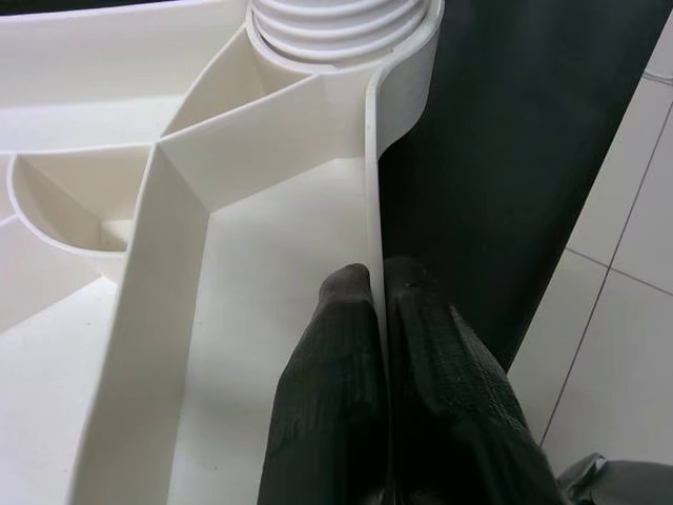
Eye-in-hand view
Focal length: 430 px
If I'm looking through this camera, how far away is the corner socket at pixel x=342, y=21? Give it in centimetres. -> It's roughly 12.1 centimetres from the lens.
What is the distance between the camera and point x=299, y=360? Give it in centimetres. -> I'd say 6.7 centimetres.
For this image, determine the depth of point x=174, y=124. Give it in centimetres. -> Its depth is about 14.9 centimetres.
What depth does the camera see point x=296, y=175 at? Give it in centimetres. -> Roughly 16.6 centimetres.
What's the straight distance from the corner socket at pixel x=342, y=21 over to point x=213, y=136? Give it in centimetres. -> Roughly 5.4 centimetres.
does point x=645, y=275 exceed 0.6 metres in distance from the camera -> yes
